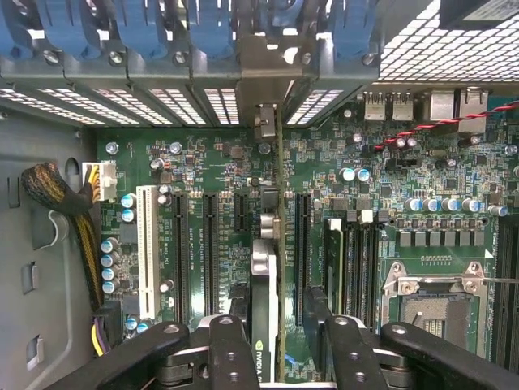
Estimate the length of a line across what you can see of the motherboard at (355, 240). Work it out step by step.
Actual size ≈ 27.3 cm
Opposite edges: (101, 248), (497, 236)
Size in pixels = sqrt((497 - 101)^2 + (248 - 236)^2) = 396 px
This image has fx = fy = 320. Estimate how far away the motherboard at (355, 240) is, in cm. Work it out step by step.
Distance from the camera = focal length * actual size / size in pixels = 320 * 27.3 / 396 = 22.1 cm
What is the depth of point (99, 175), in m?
0.188
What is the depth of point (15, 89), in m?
0.114
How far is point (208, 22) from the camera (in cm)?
8.9
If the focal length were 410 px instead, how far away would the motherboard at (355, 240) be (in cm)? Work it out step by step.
Distance from the camera = focal length * actual size / size in pixels = 410 * 27.3 / 396 = 28.3 cm
